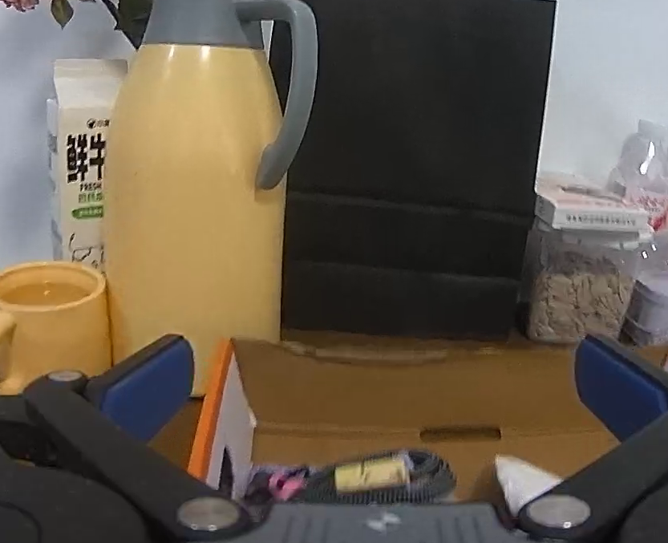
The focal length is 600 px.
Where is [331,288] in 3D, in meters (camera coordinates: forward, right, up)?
(0.565, -0.002, -0.016)

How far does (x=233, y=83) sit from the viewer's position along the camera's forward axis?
38.4 centimetres

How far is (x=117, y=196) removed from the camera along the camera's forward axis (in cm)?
40.1

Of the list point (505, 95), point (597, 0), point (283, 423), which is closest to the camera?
point (283, 423)

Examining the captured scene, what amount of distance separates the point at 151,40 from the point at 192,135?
0.079m

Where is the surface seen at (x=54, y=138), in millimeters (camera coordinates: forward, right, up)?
(462, -239, 106)

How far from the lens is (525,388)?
0.403m

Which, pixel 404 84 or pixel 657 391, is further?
pixel 404 84

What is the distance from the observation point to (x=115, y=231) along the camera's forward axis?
41.1 cm

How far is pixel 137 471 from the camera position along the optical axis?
73 mm

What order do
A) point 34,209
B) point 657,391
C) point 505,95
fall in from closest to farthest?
point 657,391
point 505,95
point 34,209

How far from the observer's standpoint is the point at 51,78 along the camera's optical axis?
2.026 ft

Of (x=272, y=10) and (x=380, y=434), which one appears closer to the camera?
(x=272, y=10)

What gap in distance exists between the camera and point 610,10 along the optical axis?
0.573 meters

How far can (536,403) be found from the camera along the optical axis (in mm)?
409

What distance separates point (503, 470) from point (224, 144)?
0.271 m

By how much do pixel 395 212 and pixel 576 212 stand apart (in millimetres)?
164

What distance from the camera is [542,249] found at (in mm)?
541

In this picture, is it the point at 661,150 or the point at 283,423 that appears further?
the point at 661,150

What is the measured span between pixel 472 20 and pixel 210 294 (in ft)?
1.061

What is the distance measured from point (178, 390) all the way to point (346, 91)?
0.429 metres

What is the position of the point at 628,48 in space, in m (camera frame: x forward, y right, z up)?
(0.586, 0.334, 0.247)
